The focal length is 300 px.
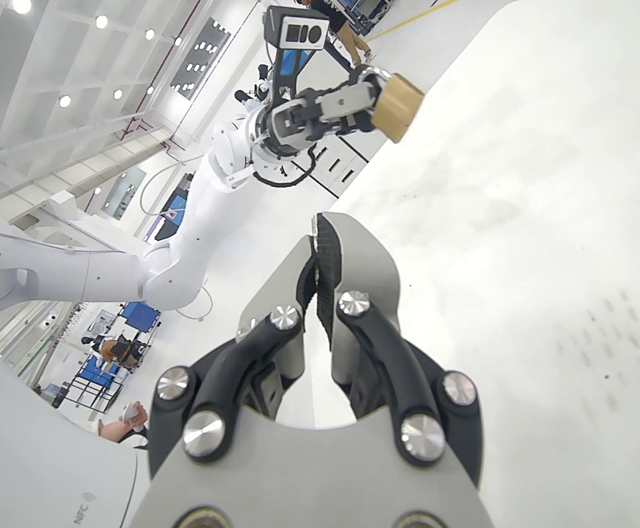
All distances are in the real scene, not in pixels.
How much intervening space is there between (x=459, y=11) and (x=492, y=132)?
10.676ft

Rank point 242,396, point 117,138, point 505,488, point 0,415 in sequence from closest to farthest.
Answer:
point 242,396
point 505,488
point 0,415
point 117,138

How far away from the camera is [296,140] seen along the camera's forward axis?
1.012 feet

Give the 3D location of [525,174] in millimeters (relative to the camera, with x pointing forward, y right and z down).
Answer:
(277, 194, -85)

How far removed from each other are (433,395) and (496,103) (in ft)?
1.385

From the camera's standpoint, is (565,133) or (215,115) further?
(215,115)

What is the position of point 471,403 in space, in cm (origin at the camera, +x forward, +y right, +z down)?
(7.2, 3.5, 3.2)

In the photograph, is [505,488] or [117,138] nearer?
[505,488]

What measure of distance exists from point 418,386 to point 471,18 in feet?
10.436

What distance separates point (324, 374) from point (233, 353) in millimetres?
318

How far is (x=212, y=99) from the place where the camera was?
502.1cm

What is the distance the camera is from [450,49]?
7.346 feet

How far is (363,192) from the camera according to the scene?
0.553 meters

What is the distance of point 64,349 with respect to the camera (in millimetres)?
4209

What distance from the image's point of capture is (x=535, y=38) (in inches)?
13.94

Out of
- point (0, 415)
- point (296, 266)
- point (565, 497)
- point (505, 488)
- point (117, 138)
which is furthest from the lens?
point (117, 138)

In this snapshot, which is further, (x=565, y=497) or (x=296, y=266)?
(x=565, y=497)

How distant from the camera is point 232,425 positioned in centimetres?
6.5

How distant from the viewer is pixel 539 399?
18.7 centimetres

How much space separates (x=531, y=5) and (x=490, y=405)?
54.8cm

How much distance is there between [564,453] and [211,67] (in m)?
6.459

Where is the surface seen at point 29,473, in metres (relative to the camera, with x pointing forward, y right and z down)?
(0.251, -0.272, 0.202)

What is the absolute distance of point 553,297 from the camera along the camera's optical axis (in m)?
0.208
